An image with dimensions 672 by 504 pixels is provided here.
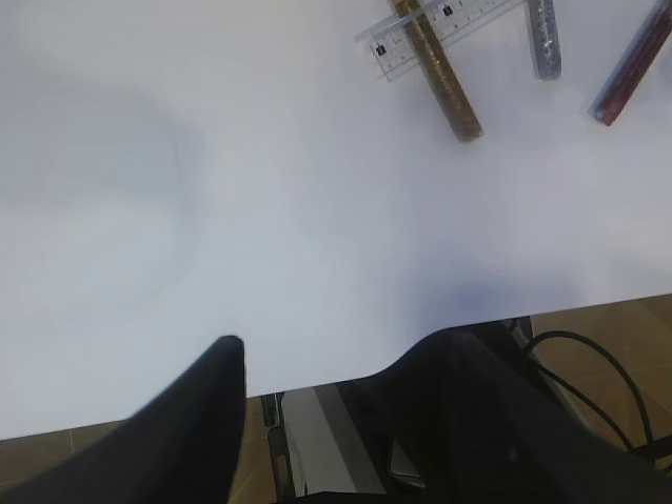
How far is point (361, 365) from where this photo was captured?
350mm

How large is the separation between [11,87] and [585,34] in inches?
14.33

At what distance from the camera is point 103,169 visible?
1.014 ft

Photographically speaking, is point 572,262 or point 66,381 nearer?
point 66,381

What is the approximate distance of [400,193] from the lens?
0.34 metres

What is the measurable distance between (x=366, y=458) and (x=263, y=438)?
15.86 inches

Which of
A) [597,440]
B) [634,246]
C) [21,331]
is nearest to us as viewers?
[597,440]

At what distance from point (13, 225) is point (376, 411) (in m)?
0.54

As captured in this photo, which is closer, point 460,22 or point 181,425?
point 181,425

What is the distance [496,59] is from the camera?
0.34 m

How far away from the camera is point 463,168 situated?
1.142ft

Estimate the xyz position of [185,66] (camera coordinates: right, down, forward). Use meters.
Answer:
(-0.090, -0.111, 0.310)

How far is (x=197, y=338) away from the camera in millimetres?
329

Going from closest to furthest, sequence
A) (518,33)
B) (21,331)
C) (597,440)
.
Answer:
(597,440) → (21,331) → (518,33)

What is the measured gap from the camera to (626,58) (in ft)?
1.18

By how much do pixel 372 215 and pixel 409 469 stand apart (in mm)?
427

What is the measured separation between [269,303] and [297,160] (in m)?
0.09

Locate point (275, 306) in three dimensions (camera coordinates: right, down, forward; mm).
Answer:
(-39, 35, 336)

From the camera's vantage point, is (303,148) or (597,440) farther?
(303,148)

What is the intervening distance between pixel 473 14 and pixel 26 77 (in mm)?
274

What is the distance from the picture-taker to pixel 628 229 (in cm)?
37.6

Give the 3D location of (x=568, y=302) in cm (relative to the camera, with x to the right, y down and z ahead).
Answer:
(16.6, 3.6, 37.4)

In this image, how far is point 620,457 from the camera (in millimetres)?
73
